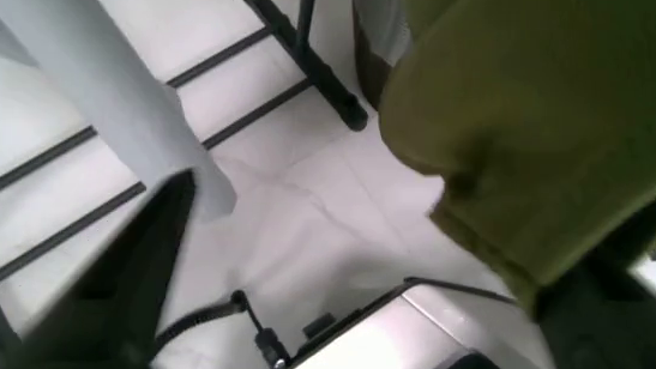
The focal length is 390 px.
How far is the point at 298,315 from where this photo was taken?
0.670 metres

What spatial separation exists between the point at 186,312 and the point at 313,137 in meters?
0.395

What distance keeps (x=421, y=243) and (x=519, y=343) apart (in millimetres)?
301

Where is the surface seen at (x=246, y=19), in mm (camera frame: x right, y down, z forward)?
(-172, -346, 810)

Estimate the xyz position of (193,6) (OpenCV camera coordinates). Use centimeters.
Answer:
(-28.2, -37.3, 80.2)

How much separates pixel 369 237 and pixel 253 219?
0.713 ft

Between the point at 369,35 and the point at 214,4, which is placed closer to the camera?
the point at 369,35

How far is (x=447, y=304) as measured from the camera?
0.457m

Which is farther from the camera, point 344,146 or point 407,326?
point 344,146

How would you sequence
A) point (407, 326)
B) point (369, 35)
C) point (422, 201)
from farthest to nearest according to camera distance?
point (422, 201) > point (369, 35) > point (407, 326)

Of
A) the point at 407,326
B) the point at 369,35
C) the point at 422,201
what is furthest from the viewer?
the point at 422,201

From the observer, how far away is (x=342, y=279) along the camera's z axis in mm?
699

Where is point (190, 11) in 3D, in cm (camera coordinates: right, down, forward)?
(-28.8, -36.1, 79.8)

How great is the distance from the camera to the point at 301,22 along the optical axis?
0.703 metres

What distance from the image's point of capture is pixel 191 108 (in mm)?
738

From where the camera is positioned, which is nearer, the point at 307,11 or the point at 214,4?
the point at 307,11

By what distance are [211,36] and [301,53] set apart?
0.191 m

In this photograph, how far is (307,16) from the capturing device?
2.248ft

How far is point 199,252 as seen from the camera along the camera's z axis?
676mm

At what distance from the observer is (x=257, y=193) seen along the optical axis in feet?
2.361

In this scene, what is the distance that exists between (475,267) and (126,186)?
660 mm

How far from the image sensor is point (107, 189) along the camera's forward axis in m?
0.677

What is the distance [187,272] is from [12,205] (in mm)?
330
